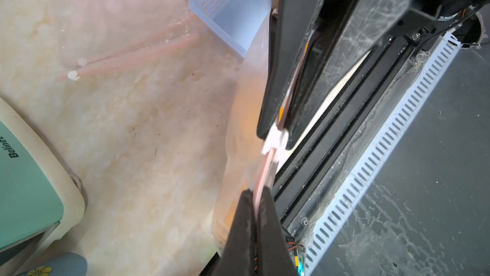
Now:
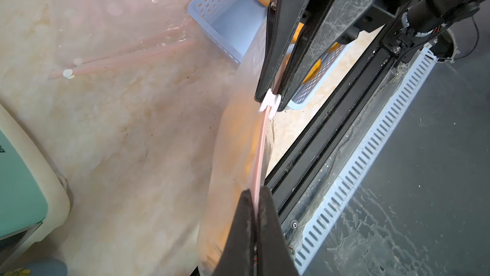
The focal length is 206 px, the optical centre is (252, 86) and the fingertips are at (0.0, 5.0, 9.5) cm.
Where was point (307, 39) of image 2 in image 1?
[320, 55]
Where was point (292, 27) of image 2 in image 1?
[298, 47]
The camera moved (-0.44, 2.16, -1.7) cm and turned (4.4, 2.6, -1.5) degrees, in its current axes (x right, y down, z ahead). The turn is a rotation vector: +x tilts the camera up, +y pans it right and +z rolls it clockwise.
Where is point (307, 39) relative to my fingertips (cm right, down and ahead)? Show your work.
Same point in image 1: (320, 55)
Lens distortion: small
Corrected for the turn = (320, 55) rotated by (-4.4, -2.6, 1.5) degrees = (310, 73)
Parallax in y = 73 - 39 = 34 px
Pixels from centre = 73 - 86 = -13 px
Depth = (focal length × move down - pixels from centre × move ahead) / parallax = (206 × 2.16 - (-13) × (-1.7)) / 34 = (444.96 - 22.1) / 34 = 422.86 / 34 = 12.4 cm
Right of the camera ≈ 3.3 cm
Down from the camera ≈ -2.6 cm
Offset = (right, down, depth) - fingertips = (3.3, -2.6, 12.4) - (0.0, 5.0, 9.5) = (3.3, -7.6, 2.9) cm
Would closing now pinch that exact spot? no
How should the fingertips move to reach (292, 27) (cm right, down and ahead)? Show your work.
Same point in image 1: (298, 47)
Lens distortion: small
Corrected for the turn = (298, 47) rotated by (-4.4, -2.6, 1.5) degrees = (289, 65)
Parallax in y = 65 - 27 = 38 px
Pixels from centre = 65 - 86 = -21 px
Depth = (focal length × move down - pixels from centre × move ahead) / parallax = (206 × 2.16 - (-21) × (-1.7)) / 38 = (444.96 - 35.7) / 38 = 409.26 / 38 = 10.8 cm
Right of the camera ≈ 2.1 cm
Down from the camera ≈ -2.9 cm
Offset = (right, down, depth) - fingertips = (2.1, -2.9, 10.8) - (0.0, 5.0, 9.5) = (2.1, -7.9, 1.3) cm
Would closing now pinch that exact spot? no
